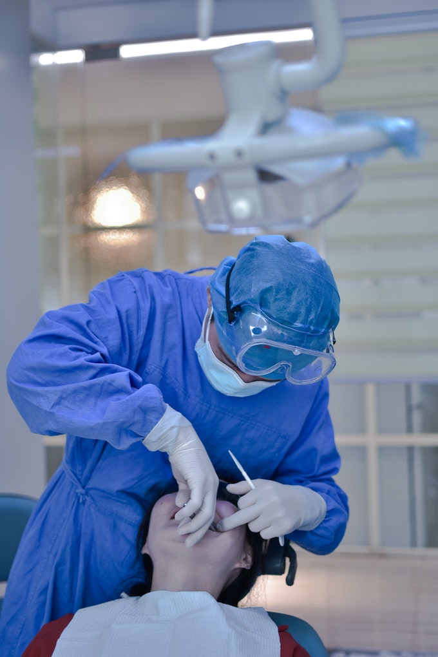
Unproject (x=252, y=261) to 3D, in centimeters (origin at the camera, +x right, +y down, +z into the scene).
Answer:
(6, -12, 126)

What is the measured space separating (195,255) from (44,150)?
81cm

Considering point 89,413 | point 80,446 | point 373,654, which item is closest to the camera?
point 89,413

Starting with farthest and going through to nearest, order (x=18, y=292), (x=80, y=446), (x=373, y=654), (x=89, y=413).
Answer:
(x=18, y=292) > (x=373, y=654) > (x=80, y=446) > (x=89, y=413)

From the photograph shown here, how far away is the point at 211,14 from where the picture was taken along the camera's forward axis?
1181 millimetres

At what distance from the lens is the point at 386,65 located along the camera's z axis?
291 cm

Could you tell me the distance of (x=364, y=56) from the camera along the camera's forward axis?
2.91 meters

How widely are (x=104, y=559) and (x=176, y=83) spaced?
2.28m

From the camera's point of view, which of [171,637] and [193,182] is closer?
[171,637]

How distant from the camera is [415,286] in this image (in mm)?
2977

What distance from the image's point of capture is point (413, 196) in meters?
2.94

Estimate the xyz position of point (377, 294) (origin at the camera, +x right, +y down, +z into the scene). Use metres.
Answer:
(0.68, -0.15, 3.01)

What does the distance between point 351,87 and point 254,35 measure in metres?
0.47

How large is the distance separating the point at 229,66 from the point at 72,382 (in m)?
0.61

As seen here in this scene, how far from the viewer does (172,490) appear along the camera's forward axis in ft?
4.96

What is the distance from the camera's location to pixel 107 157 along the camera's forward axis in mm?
3164

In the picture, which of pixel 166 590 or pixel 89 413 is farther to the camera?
pixel 166 590

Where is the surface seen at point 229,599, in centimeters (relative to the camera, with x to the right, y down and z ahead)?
(2, 60, 157)

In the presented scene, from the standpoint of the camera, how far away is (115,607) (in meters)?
1.39

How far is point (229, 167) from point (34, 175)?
182 centimetres

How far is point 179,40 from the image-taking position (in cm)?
291

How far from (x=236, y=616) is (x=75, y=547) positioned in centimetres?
35

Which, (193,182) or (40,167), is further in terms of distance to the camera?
(40,167)
